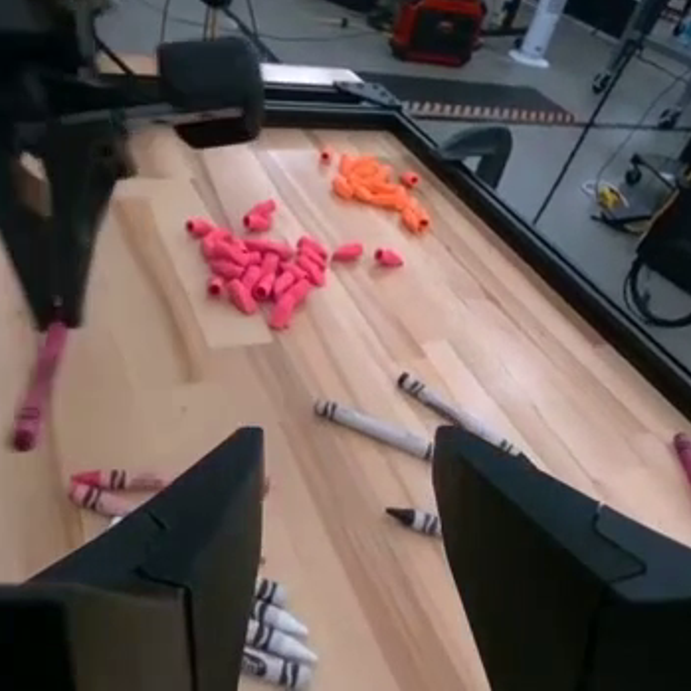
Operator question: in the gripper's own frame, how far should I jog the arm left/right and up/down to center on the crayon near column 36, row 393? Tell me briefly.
Move 14.5 centimeters left and 8.7 centimeters down.

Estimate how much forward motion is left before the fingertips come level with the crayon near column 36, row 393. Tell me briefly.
About 20.2 centimeters.

